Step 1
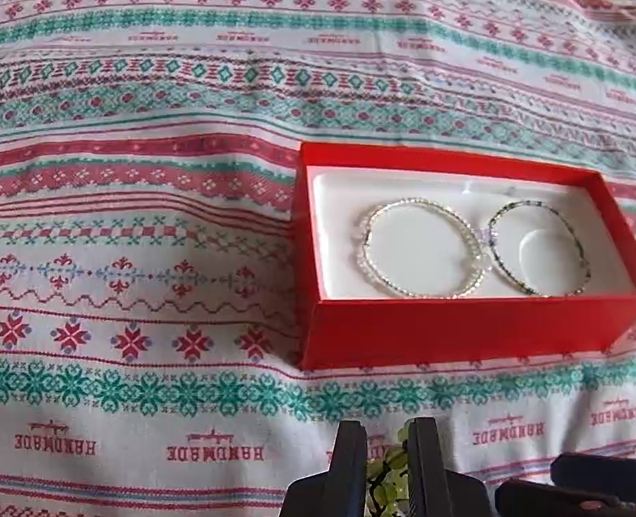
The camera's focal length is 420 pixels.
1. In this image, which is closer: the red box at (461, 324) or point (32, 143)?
The red box at (461, 324)
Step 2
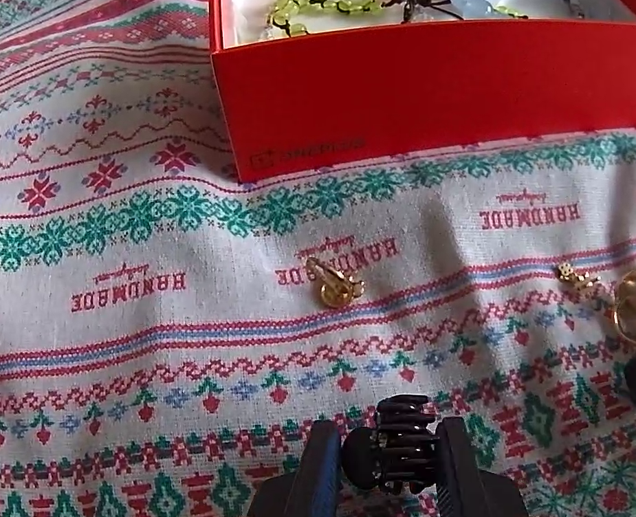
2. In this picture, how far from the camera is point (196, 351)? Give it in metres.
About 0.144 m
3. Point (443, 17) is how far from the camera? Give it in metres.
About 0.177 m
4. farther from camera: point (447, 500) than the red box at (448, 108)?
No
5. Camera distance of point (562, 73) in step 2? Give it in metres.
About 0.162 m
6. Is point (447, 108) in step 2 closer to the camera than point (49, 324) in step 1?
Yes
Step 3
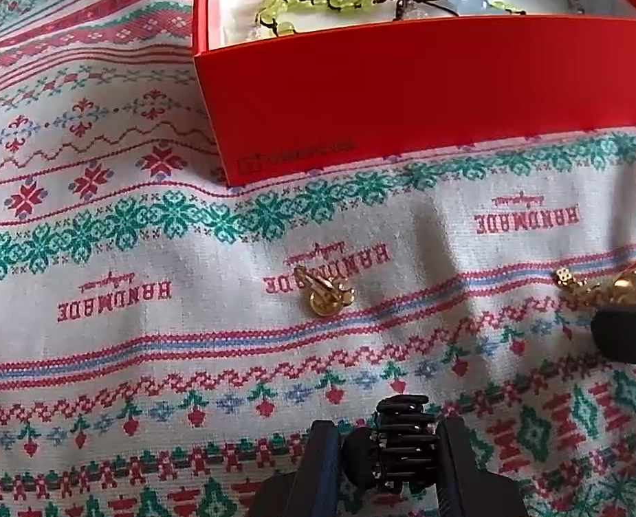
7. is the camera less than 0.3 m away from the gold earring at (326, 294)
Yes
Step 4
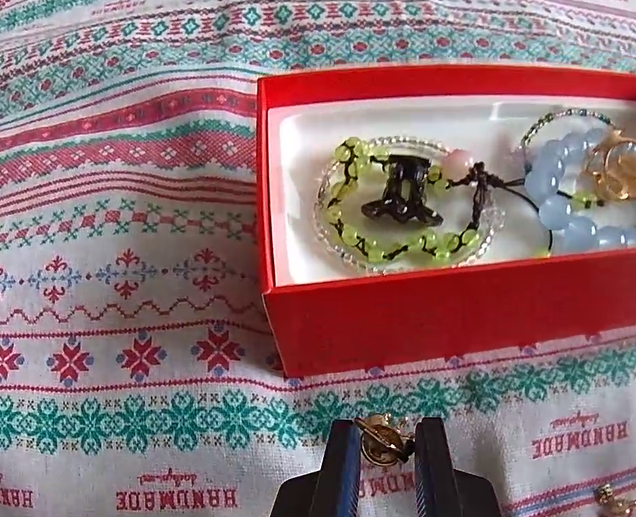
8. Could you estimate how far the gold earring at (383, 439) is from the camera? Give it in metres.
About 0.117 m
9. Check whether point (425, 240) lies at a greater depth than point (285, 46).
No
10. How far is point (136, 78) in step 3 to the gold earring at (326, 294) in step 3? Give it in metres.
About 0.129 m
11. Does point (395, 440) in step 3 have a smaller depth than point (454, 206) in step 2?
Yes
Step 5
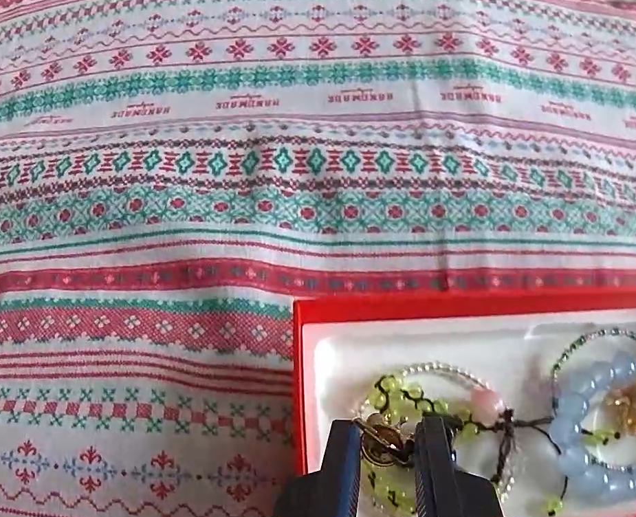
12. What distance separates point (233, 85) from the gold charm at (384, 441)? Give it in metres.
About 0.256 m
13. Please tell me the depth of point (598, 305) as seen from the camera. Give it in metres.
About 0.186 m
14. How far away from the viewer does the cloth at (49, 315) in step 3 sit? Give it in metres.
About 0.150 m
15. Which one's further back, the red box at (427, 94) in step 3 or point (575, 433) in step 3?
The red box at (427, 94) in step 3
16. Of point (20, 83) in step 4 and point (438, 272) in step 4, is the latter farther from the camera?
No
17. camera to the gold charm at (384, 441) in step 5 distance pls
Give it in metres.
About 0.161 m
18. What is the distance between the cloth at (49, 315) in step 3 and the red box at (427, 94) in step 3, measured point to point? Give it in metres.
About 0.145 m
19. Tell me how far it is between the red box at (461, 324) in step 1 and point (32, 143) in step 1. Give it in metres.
About 0.275 m
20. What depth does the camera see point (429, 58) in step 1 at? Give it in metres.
About 0.383 m
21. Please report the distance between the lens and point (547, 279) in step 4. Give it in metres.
About 0.136 m
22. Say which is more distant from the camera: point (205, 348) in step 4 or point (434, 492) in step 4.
Point (205, 348) in step 4
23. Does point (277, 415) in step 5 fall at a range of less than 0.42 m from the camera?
Yes
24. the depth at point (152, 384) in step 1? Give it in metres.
About 0.209 m
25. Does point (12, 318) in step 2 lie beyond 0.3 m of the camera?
No
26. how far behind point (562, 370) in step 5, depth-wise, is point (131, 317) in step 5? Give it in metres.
About 0.041 m
